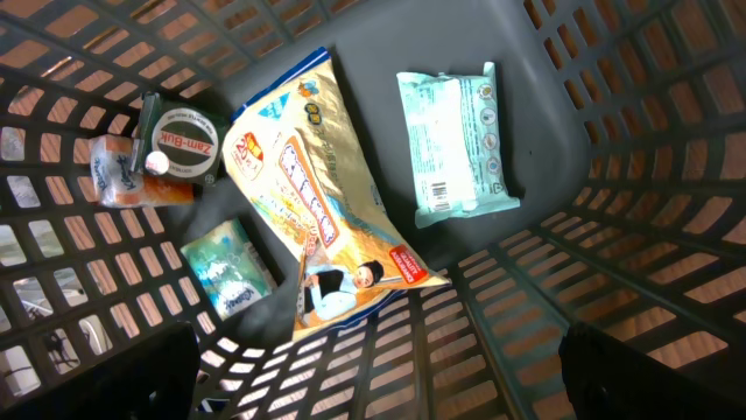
The hand-frame displacement from the fingertips to the green packet at column 449, row 103 is 5.7 cm right, 1.8 cm up and 23.0 cm forward.
To bring the tool in line with the barcode label at column 438, row 191, nudge it right.
The along-axis distance from the fingertips to the barcode label at column 438, row 191 works out to 21.0 cm.
